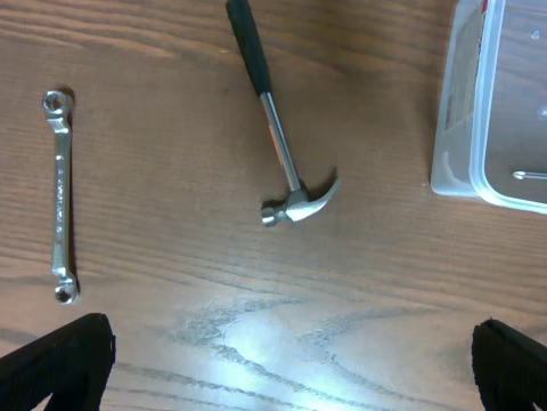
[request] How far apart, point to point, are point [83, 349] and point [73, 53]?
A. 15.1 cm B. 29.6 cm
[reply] B
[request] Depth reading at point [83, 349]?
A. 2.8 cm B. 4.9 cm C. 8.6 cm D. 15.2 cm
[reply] C
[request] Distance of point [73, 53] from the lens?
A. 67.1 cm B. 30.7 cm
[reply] B
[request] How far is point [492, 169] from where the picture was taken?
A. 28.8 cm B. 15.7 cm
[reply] A
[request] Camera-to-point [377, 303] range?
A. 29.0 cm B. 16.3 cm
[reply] A
